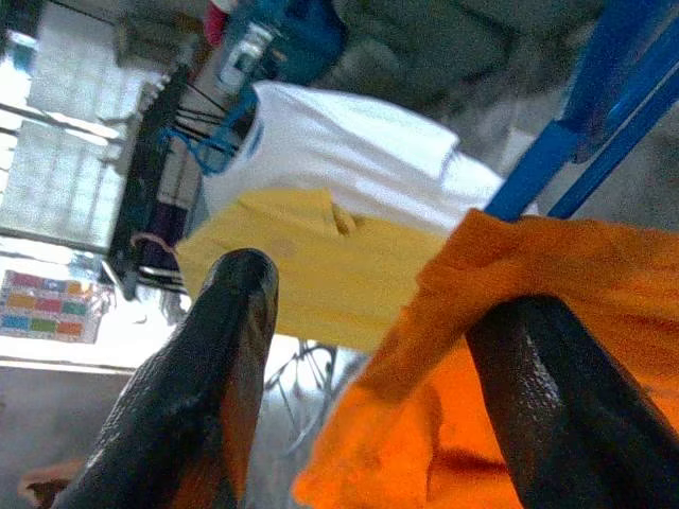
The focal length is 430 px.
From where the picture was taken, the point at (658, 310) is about 9.6 centimetres away.
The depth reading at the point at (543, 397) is 6.7 centimetres.
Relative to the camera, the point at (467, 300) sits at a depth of 8.1 centimetres.
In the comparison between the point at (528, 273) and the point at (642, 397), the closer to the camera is the point at (642, 397).
